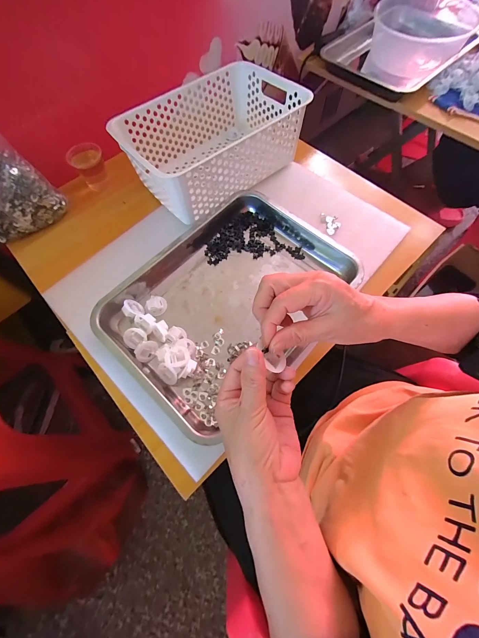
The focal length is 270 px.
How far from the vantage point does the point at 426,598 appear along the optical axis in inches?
6.38

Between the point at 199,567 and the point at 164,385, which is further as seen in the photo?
the point at 199,567

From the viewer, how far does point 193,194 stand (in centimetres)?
44.6

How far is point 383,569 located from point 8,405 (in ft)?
3.57

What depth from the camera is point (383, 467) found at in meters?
0.26

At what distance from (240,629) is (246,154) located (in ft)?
2.19

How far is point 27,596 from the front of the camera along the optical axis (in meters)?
0.70

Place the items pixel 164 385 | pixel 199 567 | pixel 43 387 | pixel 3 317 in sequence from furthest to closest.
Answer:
pixel 43 387 > pixel 199 567 > pixel 3 317 > pixel 164 385

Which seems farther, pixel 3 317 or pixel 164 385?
pixel 3 317

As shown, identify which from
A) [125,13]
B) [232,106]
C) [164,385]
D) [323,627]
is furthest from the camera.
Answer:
[232,106]

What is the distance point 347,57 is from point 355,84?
12.5 cm

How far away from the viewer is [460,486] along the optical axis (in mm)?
190

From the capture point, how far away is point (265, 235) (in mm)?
493

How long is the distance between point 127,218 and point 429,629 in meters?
0.70

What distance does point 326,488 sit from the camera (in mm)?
307

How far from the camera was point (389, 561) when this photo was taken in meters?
0.19

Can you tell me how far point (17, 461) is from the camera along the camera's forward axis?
49.0 cm

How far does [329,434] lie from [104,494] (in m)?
0.70

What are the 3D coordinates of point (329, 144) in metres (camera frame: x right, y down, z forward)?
(0.429, -0.839, 1.270)

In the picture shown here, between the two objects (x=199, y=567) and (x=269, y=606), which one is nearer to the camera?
(x=269, y=606)

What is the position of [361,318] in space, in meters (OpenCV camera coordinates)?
(0.111, -0.001, 0.250)

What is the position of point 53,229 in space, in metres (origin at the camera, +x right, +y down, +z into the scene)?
(-0.378, -0.184, 0.536)

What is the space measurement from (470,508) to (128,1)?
0.79m
